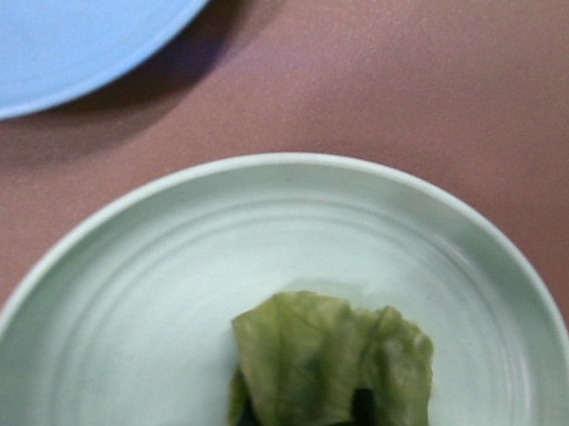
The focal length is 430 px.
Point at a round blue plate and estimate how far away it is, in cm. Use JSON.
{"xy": [58, 42], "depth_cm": 12.4}
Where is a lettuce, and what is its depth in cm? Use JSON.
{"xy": [311, 349], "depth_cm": 14.3}
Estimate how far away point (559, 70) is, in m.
0.149
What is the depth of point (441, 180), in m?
0.151
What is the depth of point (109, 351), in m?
0.147
